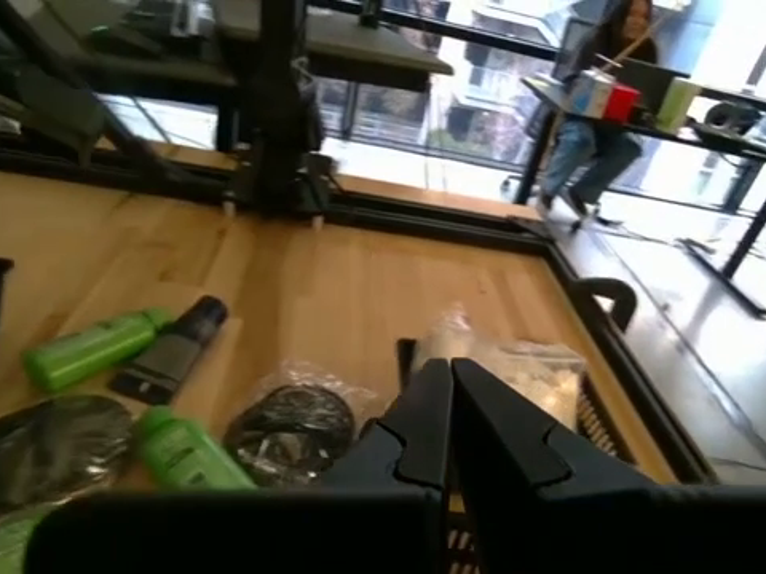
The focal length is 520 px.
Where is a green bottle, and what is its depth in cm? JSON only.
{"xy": [75, 356], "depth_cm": 35.5}
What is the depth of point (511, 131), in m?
3.496
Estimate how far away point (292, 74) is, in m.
0.563
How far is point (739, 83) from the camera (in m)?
3.354
